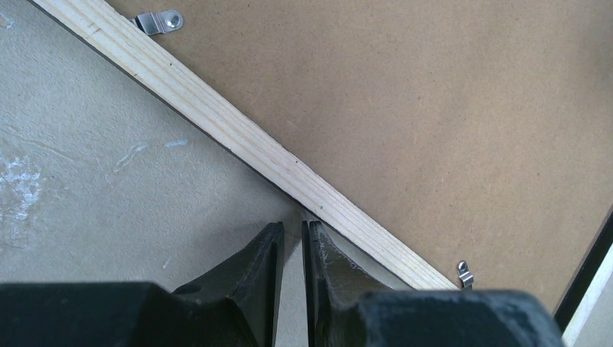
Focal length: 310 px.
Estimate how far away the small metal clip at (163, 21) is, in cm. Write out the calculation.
Physical span ≈ 1.8 cm
Edge pixels: (136, 25), (183, 19)
Span in the image = √((183 - 136)² + (25 - 19)²) = 47 px
Depth = focal length · physical span / span in the image = 310 · 1.8 / 47 = 11.9 cm
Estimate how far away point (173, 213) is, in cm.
13.3
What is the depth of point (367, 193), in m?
0.158
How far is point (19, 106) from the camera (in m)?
0.113
